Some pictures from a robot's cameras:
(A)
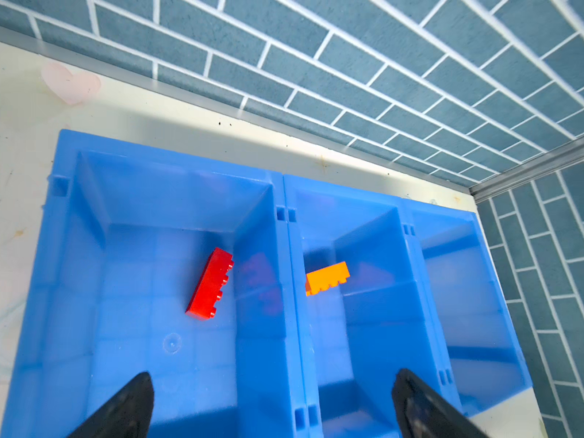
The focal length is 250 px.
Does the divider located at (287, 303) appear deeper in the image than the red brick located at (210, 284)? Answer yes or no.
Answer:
No
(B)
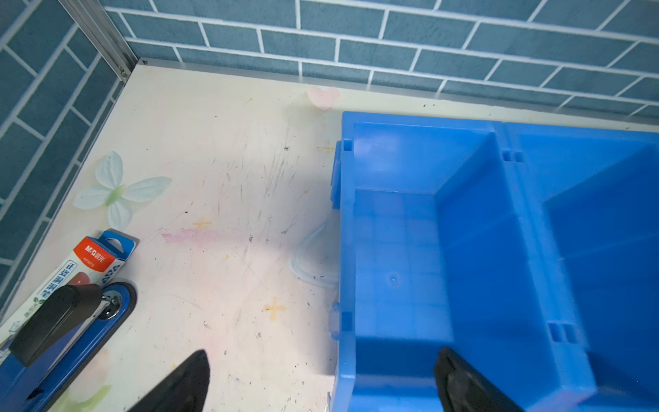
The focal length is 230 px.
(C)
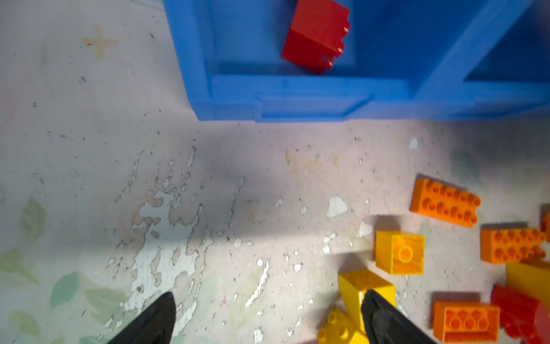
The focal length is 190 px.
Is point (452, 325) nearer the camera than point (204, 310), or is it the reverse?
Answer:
Point (204, 310)
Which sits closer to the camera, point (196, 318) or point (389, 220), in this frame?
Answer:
Point (196, 318)
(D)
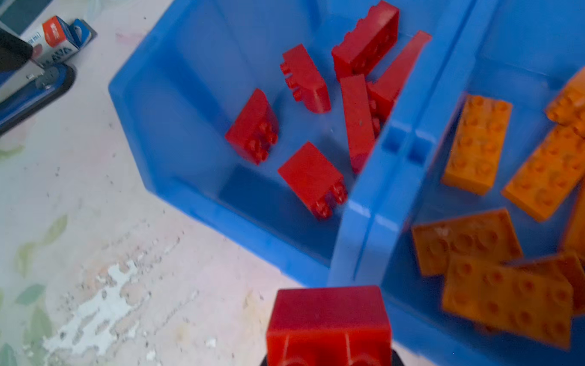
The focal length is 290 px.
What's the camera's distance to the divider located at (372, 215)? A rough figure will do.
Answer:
~0.11 m
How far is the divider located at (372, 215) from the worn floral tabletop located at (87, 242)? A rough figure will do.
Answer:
~0.27 m
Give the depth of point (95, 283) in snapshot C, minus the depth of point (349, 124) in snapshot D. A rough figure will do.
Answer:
-0.07 m
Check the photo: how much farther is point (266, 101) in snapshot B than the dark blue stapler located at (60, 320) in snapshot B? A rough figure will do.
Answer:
~0.17 m
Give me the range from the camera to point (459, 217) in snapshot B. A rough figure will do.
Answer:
~0.27 m
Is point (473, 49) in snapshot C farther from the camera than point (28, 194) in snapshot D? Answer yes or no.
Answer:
No
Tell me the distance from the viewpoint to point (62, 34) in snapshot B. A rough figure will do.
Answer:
~0.34 m
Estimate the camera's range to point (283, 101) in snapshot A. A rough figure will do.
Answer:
~0.38 m
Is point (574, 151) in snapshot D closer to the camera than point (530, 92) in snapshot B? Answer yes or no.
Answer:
Yes
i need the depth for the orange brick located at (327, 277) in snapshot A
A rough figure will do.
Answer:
~0.30 m
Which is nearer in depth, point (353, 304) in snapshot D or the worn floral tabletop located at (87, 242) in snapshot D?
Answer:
Point (353, 304) in snapshot D
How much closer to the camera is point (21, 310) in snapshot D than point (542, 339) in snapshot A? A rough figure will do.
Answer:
0.29 m
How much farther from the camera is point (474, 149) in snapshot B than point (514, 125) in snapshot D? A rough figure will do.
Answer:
0.04 m
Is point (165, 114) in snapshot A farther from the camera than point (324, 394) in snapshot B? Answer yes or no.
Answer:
Yes
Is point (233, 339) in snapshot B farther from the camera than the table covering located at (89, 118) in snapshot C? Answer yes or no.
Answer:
Yes
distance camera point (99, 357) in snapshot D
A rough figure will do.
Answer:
~0.23 m
